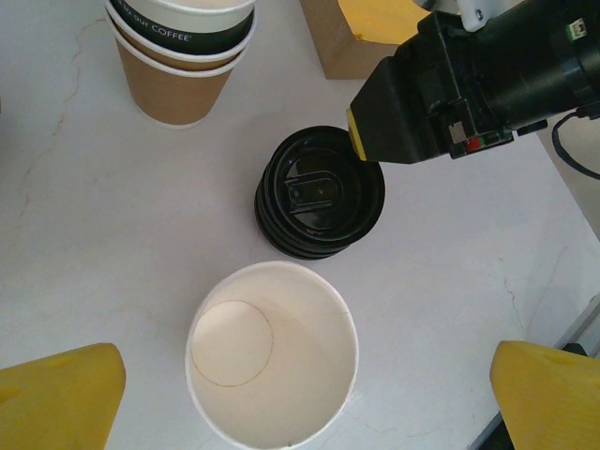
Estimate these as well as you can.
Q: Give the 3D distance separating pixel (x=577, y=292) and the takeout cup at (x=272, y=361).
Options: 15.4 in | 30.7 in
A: 15.4 in
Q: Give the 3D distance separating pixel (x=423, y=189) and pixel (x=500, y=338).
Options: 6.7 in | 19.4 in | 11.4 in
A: 6.7 in
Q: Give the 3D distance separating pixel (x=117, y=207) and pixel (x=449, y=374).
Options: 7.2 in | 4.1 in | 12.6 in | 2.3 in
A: 12.6 in
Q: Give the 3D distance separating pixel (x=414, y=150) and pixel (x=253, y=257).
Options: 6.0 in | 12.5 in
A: 6.0 in
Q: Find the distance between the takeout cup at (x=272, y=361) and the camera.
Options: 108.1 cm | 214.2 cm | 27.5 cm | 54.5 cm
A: 27.5 cm
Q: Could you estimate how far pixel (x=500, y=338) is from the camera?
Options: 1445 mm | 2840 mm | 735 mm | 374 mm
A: 374 mm
